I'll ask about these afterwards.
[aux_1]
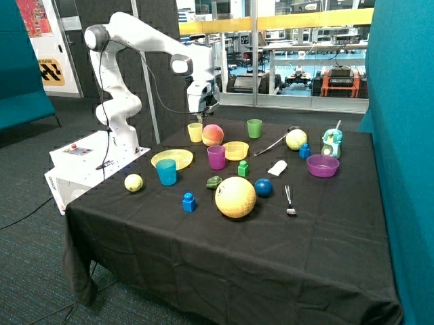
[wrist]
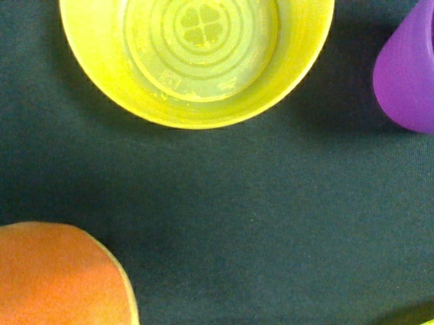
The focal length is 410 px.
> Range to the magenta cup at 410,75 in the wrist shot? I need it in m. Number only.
0.182
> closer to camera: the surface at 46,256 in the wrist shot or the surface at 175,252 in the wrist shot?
surface at 46,256 in the wrist shot
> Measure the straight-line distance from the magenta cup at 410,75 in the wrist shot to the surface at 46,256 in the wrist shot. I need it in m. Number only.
0.169
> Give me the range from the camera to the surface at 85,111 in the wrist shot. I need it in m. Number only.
0.229
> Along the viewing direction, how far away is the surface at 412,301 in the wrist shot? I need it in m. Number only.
0.224
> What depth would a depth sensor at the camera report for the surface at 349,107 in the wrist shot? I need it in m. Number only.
0.225
